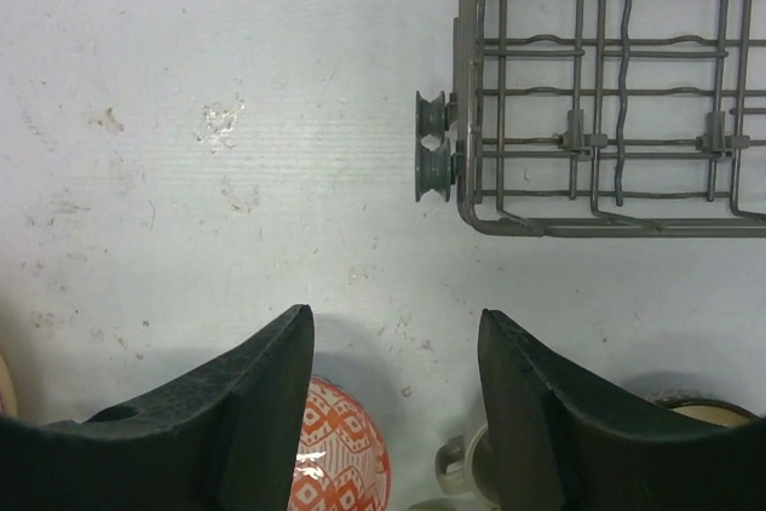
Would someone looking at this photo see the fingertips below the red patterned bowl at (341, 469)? no
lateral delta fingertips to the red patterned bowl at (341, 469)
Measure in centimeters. 4 cm left
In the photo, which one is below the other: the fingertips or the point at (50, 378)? the point at (50, 378)
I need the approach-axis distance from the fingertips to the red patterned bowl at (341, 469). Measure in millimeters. 25 mm
